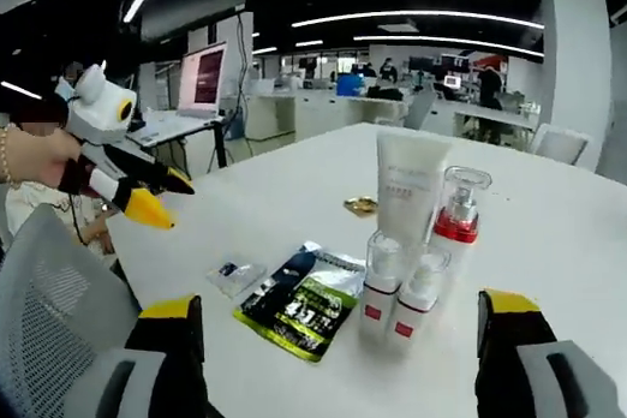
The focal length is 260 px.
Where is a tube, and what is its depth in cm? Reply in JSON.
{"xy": [412, 161], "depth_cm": 19.6}
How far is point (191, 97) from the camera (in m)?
0.76
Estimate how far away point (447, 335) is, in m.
0.22
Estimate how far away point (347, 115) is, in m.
2.74
